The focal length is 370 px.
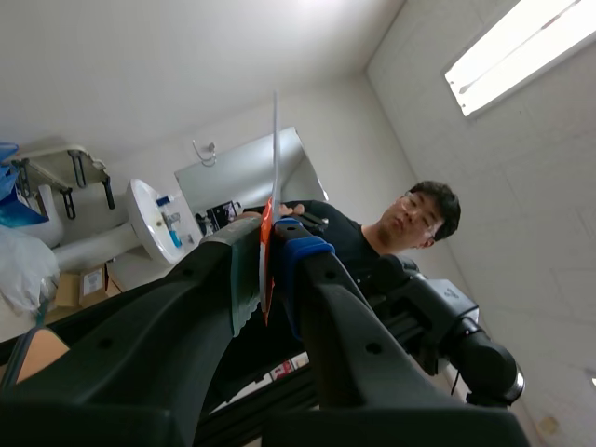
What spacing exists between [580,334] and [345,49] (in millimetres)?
1905

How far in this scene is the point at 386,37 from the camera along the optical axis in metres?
2.082

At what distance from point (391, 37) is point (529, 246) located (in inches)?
52.79

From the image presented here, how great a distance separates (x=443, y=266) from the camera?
243.1 centimetres

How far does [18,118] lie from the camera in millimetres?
1556

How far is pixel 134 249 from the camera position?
2.234 metres

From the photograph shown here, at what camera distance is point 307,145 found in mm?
2422

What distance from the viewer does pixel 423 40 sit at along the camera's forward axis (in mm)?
1818

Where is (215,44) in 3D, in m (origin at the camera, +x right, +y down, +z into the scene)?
(-0.396, -0.795, 1.618)

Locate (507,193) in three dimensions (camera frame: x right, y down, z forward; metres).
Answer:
(0.980, -0.136, 1.740)

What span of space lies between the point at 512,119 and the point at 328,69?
115.3 cm

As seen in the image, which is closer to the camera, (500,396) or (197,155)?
(500,396)

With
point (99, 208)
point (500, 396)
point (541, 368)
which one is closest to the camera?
point (500, 396)

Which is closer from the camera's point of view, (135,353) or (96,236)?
(135,353)

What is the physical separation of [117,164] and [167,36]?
1.155m

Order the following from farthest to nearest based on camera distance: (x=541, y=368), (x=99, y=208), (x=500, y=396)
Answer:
1. (x=99, y=208)
2. (x=541, y=368)
3. (x=500, y=396)

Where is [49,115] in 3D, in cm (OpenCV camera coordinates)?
(-115.2, -48.3, 162.6)

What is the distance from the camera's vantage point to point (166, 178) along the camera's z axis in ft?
7.831

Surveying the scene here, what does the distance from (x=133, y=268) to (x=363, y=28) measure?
1.932 metres

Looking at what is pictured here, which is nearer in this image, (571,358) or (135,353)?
(135,353)

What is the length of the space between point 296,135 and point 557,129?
1481 mm

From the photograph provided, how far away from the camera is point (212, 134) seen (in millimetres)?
2377

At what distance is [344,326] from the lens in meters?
0.070
